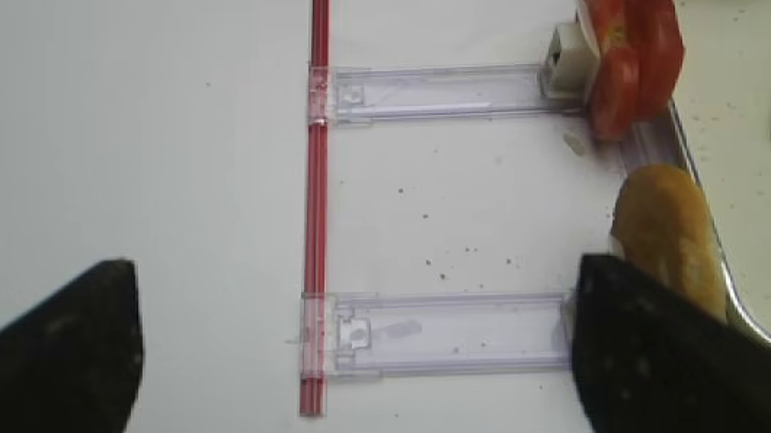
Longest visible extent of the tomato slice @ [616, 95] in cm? 4.5 centimeters.
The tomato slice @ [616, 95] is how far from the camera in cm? 34.2 centimeters.
